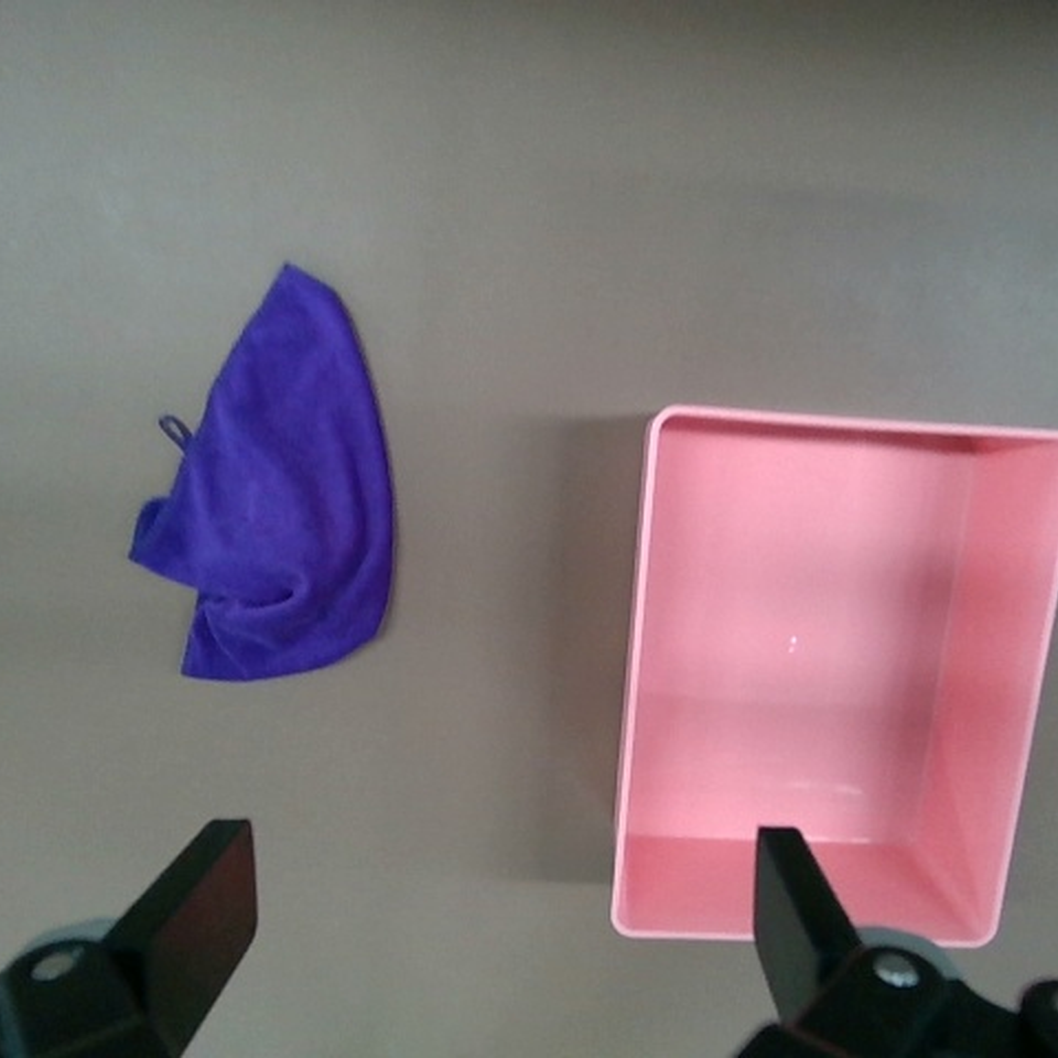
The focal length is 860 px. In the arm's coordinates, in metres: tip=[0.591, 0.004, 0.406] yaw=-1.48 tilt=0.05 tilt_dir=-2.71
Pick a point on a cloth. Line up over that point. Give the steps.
Cloth: at (272, 523)
Where the gripper would land: (536, 520)
Gap right in the picture ≈ -0.167 m
Gap up in the picture ≈ 0.005 m
Picture right, in the arm's axes = (cos(yaw), sin(yaw)) = (cos(-1.48), sin(-1.48)) = (0.091, -0.996)
Picture up, in the arm's axes = (-sin(yaw), cos(yaw)) = (0.996, 0.091)
Move = gap right × picture right + gap up × picture up = -0.167 × (0.091, -0.996) + 0.005 × (0.996, 0.091) = (-0.010, 0.167) m
Target = tip + move = (0.591, 0.004) + (-0.010, 0.167) = (0.581, 0.171) m
Distance to move = √((-0.010)² + 0.167²) = 0.167 m
Lined up to begin with (within 0.02 m)? 0.167 ≥ 0.02, so no
